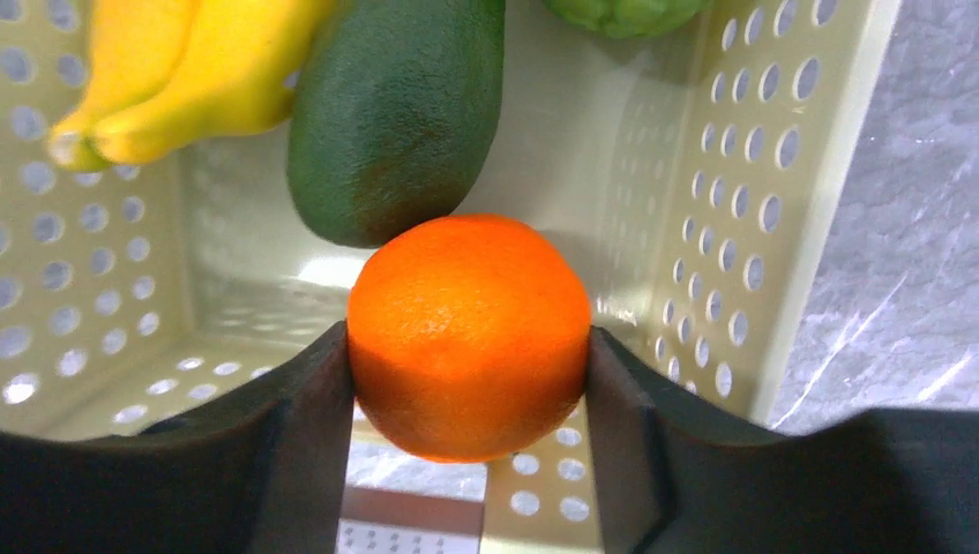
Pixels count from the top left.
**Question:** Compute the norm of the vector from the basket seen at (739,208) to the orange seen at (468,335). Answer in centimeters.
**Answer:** 8.3cm.

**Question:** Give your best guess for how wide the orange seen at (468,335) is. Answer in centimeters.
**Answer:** 6.1cm.

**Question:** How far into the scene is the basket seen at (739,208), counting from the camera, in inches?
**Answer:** 5.4in.

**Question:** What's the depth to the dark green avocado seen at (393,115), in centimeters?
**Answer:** 12.8cm.

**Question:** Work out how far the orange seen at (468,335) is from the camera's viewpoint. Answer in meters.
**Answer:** 0.115m.

